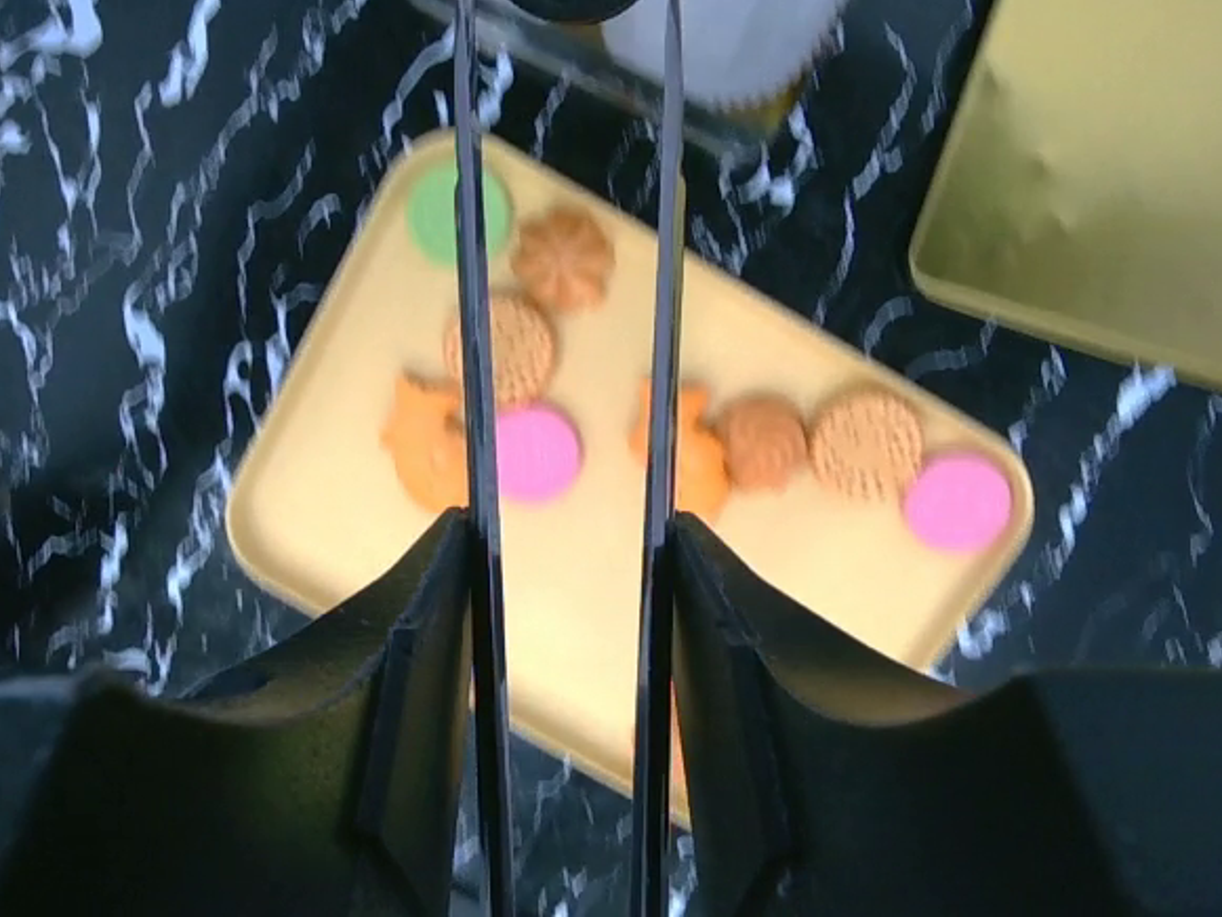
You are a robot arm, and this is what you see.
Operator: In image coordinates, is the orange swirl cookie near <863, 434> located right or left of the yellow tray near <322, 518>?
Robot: right
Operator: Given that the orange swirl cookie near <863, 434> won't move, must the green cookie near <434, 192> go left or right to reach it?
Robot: right
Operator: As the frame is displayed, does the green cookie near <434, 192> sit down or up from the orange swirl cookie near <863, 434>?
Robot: up
